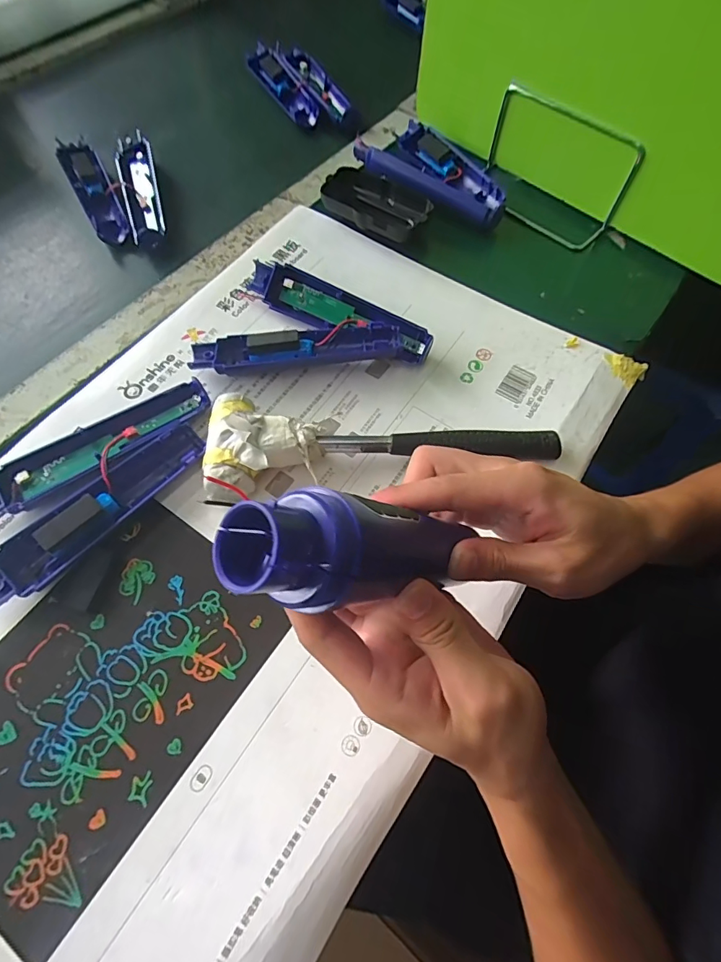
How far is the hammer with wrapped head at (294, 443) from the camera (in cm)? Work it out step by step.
Edge pixels: (203, 479), (557, 434)
Real span ≈ 26.1 cm
Span in the image = sqrt((557 - 203)^2 + (479 - 434)^2) = 357 px
Focal length ≈ 450 px
Distance from the camera = focal length * real span / span in the image = 450 * 26.1 / 357 = 32.9 cm
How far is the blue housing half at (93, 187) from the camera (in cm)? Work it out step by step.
Edge pixels: (70, 143), (123, 247)
Real span ≈ 12.3 cm
Span in the image = sqrt((123 - 70)^2 + (247 - 143)^2) = 117 px
Distance from the camera = focal length * real span / span in the image = 450 * 12.3 / 117 = 47.3 cm
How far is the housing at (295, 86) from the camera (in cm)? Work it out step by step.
Edge pixels: (276, 45), (348, 131)
Real span ≈ 14.3 cm
Span in the image = sqrt((348 - 276)^2 + (131 - 45)^2) = 112 px
Distance from the camera = focal length * real span / span in the image = 450 * 14.3 / 112 = 57.5 cm
